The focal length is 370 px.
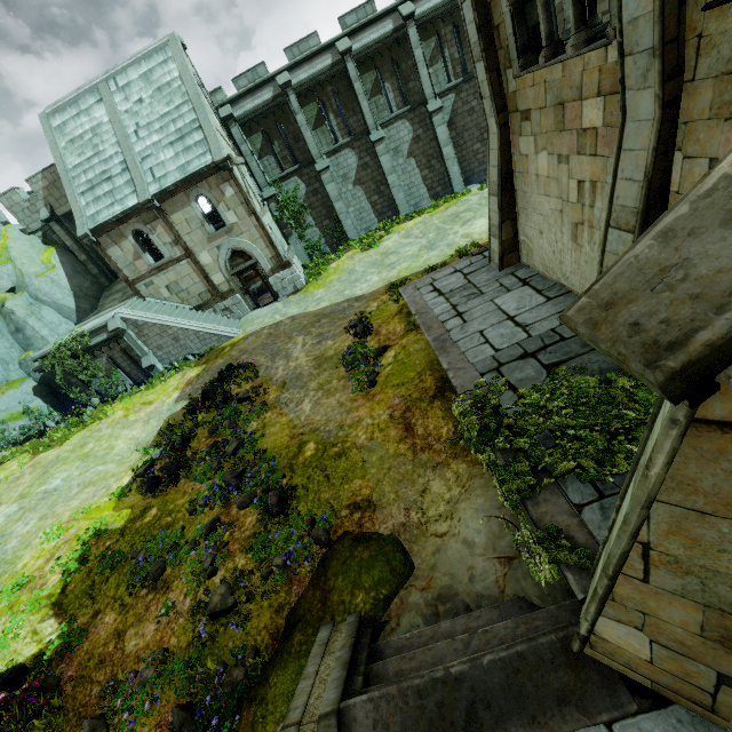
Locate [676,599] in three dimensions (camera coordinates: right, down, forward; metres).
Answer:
(1.92, 1.44, 2.26)

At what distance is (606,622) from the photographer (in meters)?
2.99

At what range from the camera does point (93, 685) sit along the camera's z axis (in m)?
6.93

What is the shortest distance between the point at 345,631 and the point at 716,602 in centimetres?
483

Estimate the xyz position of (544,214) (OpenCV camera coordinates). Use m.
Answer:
(4.19, -3.55, 8.56)

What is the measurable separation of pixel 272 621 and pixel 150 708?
91.3 inches

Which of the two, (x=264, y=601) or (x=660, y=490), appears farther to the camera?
(x=264, y=601)

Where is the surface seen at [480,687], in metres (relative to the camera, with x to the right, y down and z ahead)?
(1.19, 3.34, 3.80)

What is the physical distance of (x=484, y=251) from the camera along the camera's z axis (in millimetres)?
12203

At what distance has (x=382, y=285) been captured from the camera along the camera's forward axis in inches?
674

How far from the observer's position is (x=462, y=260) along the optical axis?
496 inches

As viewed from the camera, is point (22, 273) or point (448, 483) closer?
point (448, 483)

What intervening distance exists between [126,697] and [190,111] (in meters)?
22.5

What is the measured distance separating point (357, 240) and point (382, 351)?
13970 mm

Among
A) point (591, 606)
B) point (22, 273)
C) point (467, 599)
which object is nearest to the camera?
point (591, 606)

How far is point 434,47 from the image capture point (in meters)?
20.6

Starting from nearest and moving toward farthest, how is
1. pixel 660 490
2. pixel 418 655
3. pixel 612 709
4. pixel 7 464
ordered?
1. pixel 660 490
2. pixel 612 709
3. pixel 418 655
4. pixel 7 464

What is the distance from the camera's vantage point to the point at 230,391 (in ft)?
48.3

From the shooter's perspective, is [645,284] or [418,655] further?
[418,655]

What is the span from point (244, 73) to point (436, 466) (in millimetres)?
27154

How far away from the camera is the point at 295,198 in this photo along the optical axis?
76.3 ft

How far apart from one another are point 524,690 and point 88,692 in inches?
315

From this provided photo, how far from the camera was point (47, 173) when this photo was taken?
21578 millimetres
